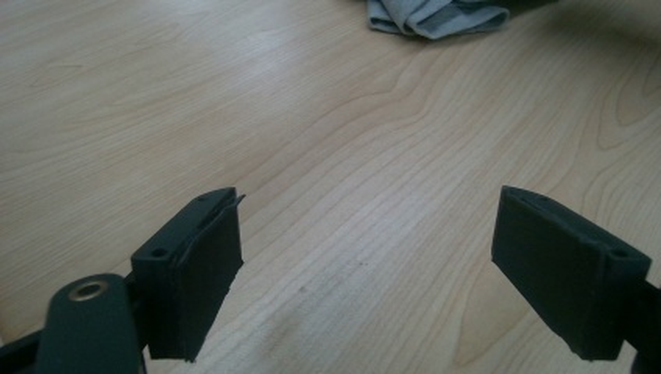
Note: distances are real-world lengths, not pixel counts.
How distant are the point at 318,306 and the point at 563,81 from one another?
221 mm

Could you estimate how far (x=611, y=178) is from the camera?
184 millimetres

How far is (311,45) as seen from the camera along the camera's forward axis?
0.799 feet

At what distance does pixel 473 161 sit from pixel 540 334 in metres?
0.090

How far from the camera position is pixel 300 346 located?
0.441 feet

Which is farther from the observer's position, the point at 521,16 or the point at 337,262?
the point at 521,16

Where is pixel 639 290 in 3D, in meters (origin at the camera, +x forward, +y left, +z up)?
(0.063, -0.058, -0.020)

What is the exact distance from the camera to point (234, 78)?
222mm

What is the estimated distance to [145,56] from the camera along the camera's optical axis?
0.767 feet

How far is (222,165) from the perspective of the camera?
0.602 ft

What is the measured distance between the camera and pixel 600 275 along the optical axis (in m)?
0.064

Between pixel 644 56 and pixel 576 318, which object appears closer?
pixel 576 318

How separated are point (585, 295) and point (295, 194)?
0.129 m

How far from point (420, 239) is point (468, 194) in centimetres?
3.9

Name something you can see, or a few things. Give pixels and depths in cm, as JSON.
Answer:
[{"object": "garment", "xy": [437, 17], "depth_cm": 23.2}]

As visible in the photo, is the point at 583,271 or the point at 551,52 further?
the point at 551,52

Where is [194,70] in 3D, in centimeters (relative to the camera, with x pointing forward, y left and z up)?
(22.6, 9.1, 7.8)

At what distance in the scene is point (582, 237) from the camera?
0.068 metres
